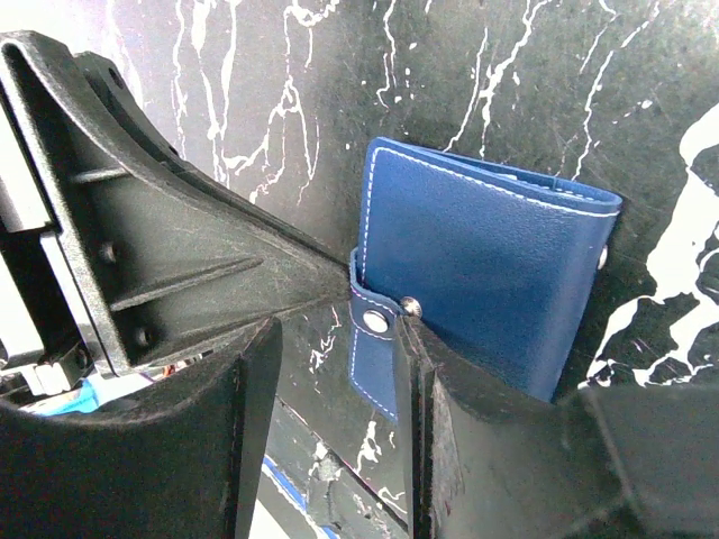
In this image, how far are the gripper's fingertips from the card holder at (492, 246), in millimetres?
Approx. 59 mm
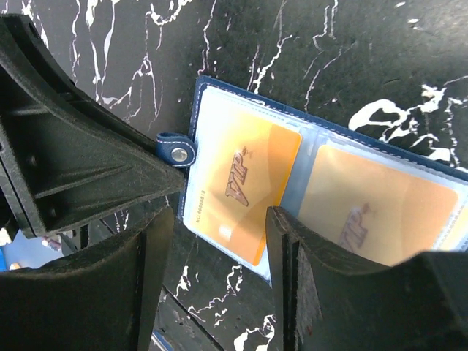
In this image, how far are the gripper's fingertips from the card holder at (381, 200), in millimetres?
Approx. 76 mm
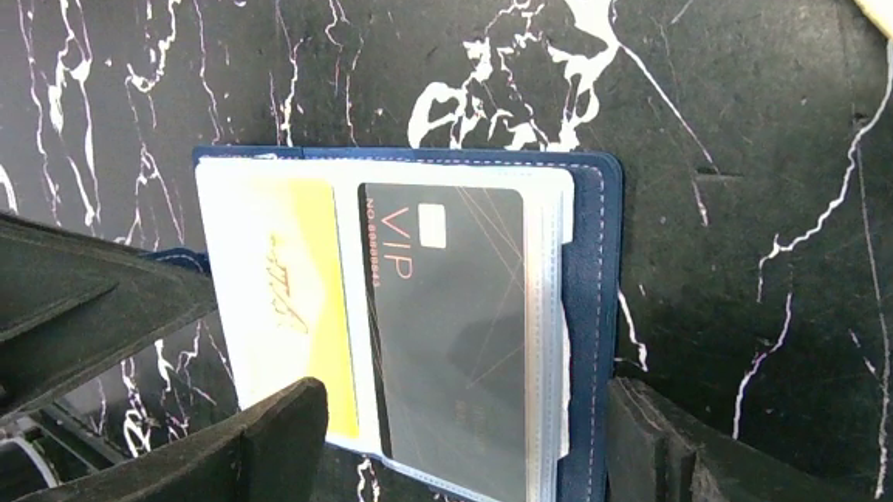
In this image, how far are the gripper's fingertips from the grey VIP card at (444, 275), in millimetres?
Approx. 31 mm
